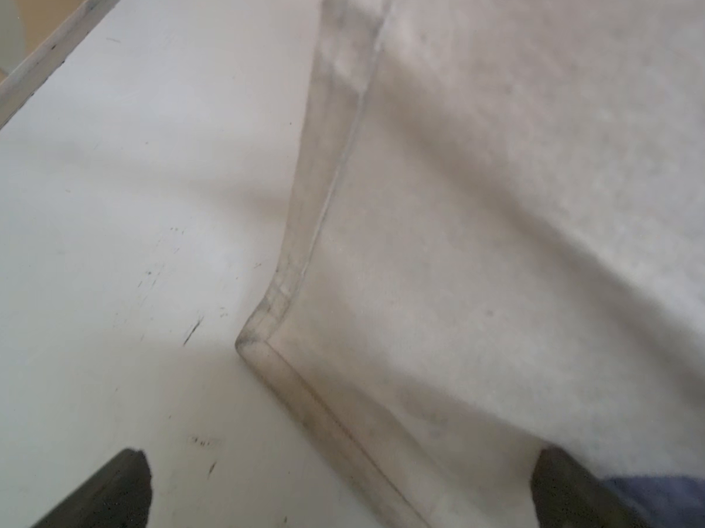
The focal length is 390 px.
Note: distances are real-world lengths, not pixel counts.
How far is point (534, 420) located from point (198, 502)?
126 millimetres

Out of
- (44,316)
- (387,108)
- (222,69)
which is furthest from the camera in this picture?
(222,69)

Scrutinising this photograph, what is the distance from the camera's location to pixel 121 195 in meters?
0.210

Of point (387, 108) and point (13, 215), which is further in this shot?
point (13, 215)

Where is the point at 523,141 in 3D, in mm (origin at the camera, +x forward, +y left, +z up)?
(62, -27, 18)

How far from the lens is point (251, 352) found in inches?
6.97

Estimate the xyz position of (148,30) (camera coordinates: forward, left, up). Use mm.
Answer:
(283, 152, 163)

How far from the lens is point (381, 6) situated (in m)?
0.065

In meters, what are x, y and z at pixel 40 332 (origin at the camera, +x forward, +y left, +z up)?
(0.171, 0.137, -0.028)

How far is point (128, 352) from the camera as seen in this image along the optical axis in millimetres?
172

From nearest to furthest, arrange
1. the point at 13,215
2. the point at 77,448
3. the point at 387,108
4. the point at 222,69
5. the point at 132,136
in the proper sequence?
the point at 387,108 < the point at 77,448 < the point at 13,215 < the point at 132,136 < the point at 222,69

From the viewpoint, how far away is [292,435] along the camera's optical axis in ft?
0.544

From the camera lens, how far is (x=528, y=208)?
0.219 feet

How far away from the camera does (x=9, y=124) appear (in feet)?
0.732

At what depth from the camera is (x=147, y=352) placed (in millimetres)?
173

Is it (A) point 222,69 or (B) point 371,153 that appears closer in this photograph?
(B) point 371,153

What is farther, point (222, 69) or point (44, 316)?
point (222, 69)

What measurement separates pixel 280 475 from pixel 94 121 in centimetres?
21.9

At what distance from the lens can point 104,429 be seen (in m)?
0.157

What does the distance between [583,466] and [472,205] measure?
0.061m

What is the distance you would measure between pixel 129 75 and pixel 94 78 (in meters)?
0.021

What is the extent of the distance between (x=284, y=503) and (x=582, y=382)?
12.1cm

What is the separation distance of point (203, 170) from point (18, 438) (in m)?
0.142
